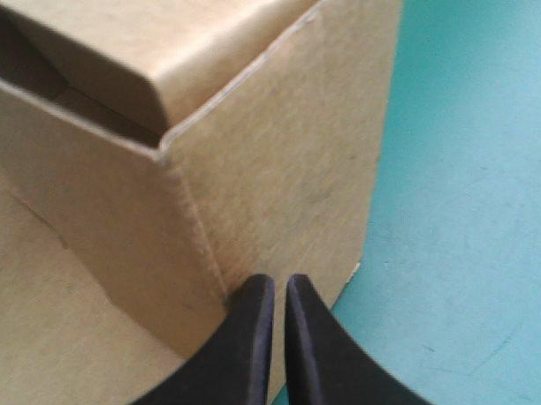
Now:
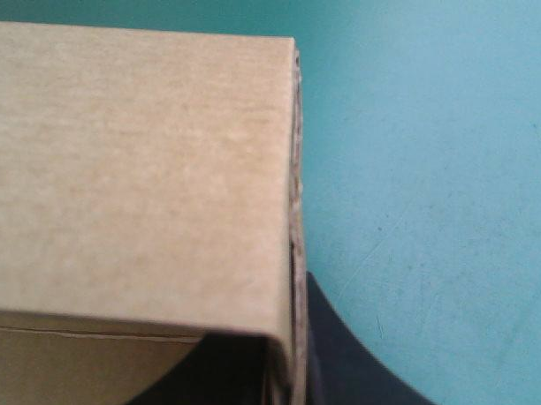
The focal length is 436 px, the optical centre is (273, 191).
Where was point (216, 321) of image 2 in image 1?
moved
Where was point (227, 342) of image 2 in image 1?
on the gripper
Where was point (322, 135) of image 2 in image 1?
[444, 110]
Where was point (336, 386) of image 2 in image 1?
on the gripper
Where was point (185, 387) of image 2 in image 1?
on the gripper
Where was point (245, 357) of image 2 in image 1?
on the gripper
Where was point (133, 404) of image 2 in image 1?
on the gripper
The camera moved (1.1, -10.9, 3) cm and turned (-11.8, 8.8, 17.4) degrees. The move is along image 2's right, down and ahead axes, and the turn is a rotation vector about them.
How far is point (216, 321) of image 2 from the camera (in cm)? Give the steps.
Same point in image 1: it moved, so can't triangulate
Depth: about 6.6 cm
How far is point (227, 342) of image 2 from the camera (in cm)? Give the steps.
Same point in image 1: it moves with the camera, so can't triangulate
Depth: about 8.4 cm
